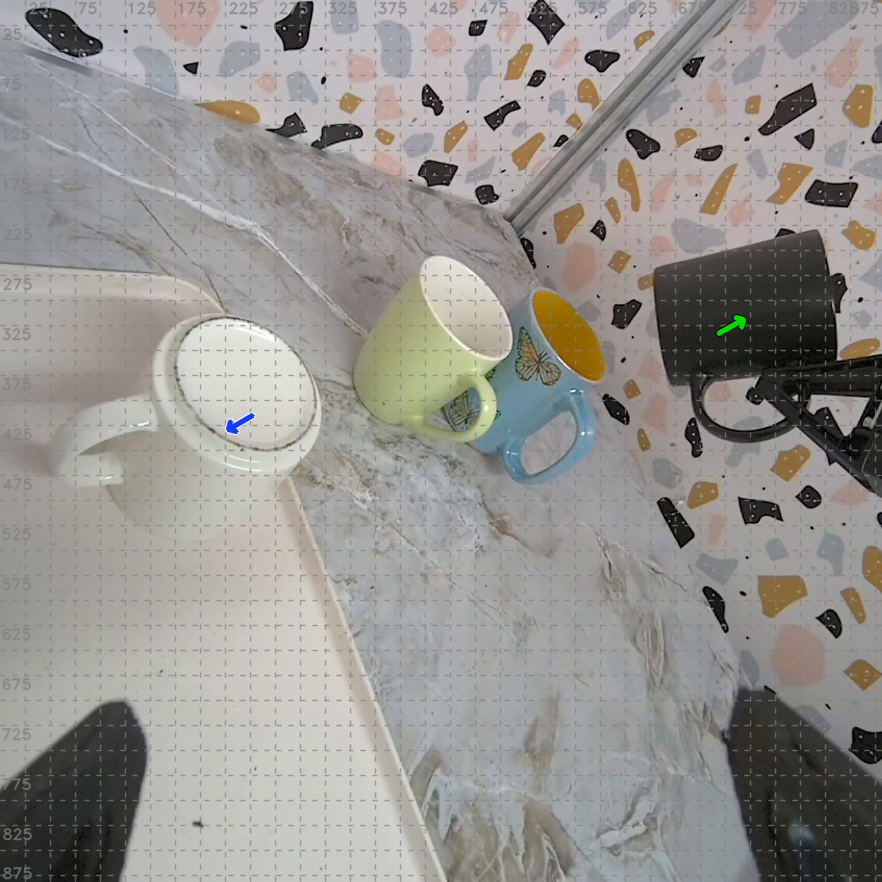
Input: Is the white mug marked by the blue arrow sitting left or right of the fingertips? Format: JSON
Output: {"answer": "left"}
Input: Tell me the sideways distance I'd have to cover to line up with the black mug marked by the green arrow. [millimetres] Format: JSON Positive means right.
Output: {"right_mm": 181}
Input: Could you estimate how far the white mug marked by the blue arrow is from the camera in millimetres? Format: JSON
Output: {"answer_mm": 256}
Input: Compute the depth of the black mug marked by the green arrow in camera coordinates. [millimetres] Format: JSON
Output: {"answer_mm": 354}
